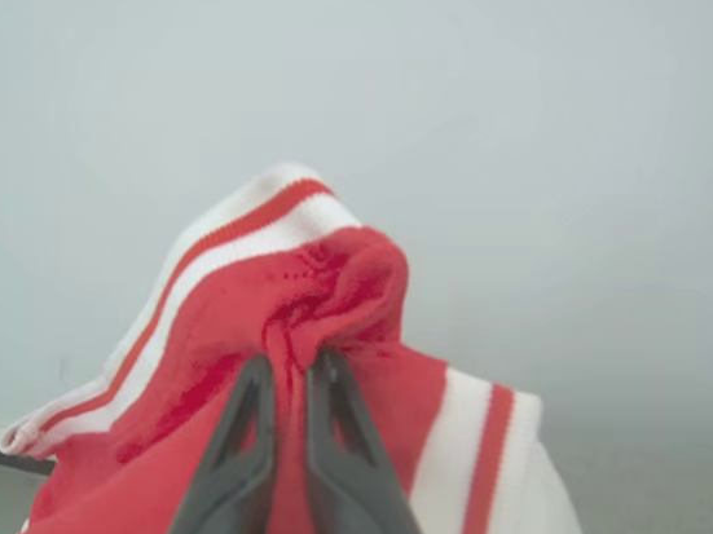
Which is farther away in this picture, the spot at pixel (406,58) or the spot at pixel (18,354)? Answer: The spot at pixel (18,354)
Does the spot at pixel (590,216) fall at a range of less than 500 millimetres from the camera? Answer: Yep
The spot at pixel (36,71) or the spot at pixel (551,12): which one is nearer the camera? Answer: The spot at pixel (551,12)
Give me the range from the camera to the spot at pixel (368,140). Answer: Approx. 400 millimetres
